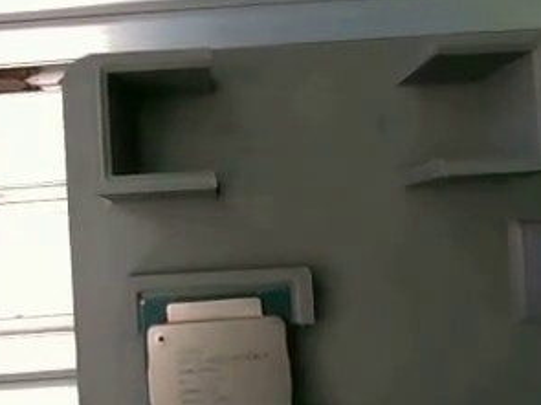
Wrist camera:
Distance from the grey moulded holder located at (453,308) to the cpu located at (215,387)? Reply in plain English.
The segment joining the cpu located at (215,387) and the grey moulded holder located at (453,308) has a length of 80 millimetres.

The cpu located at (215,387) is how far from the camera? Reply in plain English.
The cpu located at (215,387) appears at a camera distance of 213 millimetres.

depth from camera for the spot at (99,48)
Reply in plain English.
The spot at (99,48) sits 235 millimetres from the camera.

